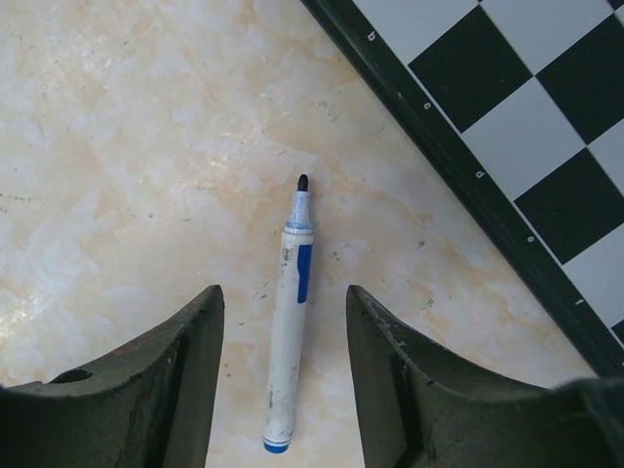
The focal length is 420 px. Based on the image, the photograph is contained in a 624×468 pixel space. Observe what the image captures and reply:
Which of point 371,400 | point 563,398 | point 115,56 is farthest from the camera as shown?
point 115,56

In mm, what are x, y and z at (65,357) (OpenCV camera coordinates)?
(-133, 67, 221)

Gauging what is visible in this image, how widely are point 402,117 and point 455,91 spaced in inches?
0.92

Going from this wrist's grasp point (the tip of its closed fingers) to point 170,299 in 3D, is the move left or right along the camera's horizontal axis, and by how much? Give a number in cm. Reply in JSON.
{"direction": "left", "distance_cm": 6.3}

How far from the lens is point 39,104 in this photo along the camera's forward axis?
0.656 feet

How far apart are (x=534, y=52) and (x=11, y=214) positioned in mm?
253

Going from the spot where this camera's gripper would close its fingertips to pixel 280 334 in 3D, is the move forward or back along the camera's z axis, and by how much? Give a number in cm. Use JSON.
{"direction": "forward", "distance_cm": 5.2}

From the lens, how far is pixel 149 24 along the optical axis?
19.2 centimetres

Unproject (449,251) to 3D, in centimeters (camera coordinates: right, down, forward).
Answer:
(6.6, 0.8, 20.3)

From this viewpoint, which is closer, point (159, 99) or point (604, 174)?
point (604, 174)

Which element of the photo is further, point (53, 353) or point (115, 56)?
point (53, 353)

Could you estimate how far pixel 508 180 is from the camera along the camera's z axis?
0.177m

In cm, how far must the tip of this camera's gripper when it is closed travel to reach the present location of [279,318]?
5.5

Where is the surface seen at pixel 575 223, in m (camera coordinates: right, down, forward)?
(0.110, -0.004, 0.179)

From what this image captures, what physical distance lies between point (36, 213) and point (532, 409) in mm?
235

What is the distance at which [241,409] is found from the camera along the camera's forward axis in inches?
8.74

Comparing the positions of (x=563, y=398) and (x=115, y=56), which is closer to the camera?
(x=563, y=398)

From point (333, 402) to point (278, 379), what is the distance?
0.036 meters

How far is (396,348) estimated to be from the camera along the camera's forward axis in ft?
0.298

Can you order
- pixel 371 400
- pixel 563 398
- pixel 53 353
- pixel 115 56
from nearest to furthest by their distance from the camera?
1. pixel 563 398
2. pixel 371 400
3. pixel 115 56
4. pixel 53 353

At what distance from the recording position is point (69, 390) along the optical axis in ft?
0.193

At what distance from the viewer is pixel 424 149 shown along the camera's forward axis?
0.579 ft

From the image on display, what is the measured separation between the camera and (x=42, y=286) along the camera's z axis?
21.5 centimetres

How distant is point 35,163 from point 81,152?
2.5cm

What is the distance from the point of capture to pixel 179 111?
198 millimetres

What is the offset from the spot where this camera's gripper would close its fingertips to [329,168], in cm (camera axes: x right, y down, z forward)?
(1.7, -5.2, 5.1)

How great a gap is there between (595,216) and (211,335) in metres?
0.162
